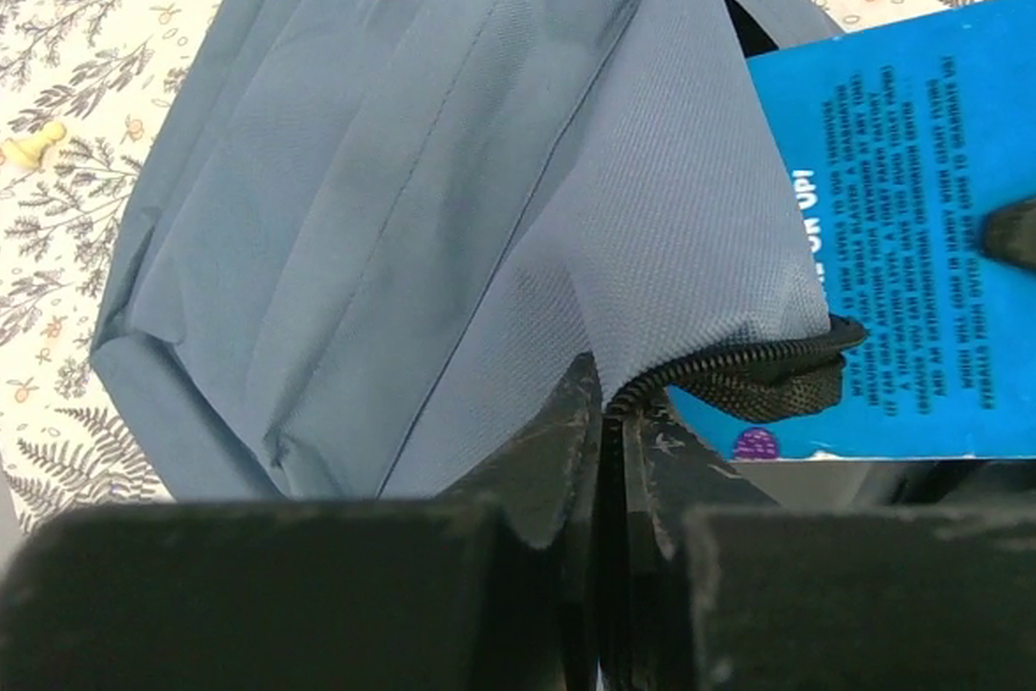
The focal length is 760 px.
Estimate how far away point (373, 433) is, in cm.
29.7
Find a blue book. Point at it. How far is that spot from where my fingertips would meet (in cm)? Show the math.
Where the fingertips would meet: pixel (617, 372), depth ≈ 14.9 cm
Blue book: pixel (948, 111), depth ≈ 21.7 cm
Forward = object depth - fingertip depth = 21.7 - 14.9 = 6.8 cm
Right of the fingertips ≈ 9.5 cm
Down from the fingertips ≈ -6.6 cm
Distance = sqrt(forward^2 + right^2 + down^2) = sqrt(6.8^2 + 9.5^2 + (-6.6)^2) = 13.4 cm
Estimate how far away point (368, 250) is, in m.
0.292
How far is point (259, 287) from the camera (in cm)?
32.2
